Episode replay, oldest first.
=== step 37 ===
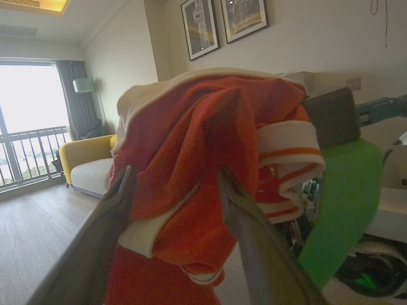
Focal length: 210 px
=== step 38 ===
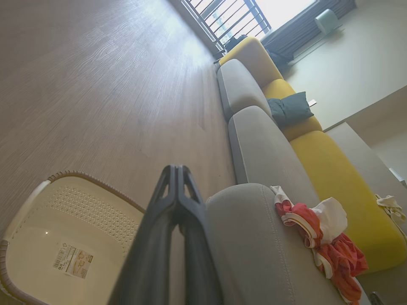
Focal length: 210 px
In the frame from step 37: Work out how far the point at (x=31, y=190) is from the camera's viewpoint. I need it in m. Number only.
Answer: 2.59
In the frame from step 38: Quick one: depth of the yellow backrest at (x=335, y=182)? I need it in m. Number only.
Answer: 1.44
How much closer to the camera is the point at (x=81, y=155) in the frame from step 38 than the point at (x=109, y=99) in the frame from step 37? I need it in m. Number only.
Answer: 2.15
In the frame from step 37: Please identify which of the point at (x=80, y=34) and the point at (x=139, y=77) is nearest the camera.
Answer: point at (x=139, y=77)
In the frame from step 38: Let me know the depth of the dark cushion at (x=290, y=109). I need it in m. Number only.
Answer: 1.90
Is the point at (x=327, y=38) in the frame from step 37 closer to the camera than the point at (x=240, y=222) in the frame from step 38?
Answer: no
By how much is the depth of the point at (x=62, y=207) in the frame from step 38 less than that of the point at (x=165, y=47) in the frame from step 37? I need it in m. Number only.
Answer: 1.70
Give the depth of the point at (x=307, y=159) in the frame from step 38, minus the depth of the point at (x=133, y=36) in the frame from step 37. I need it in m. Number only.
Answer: -0.48
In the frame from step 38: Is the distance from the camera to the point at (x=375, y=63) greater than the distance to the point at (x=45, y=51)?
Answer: yes
